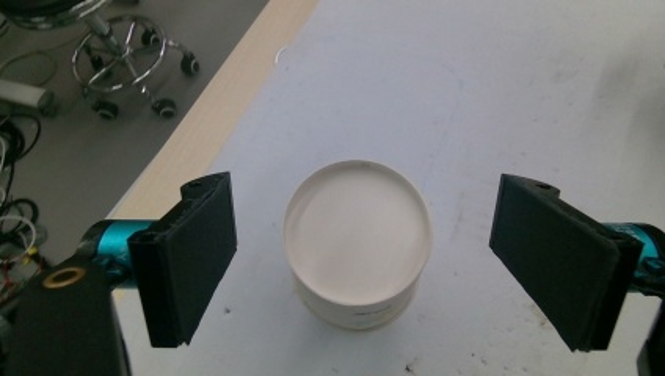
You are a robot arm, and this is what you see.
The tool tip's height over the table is 19.0 centimeters.
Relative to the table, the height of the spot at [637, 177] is 0.0 centimeters.
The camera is 29.6 centimeters above the table.
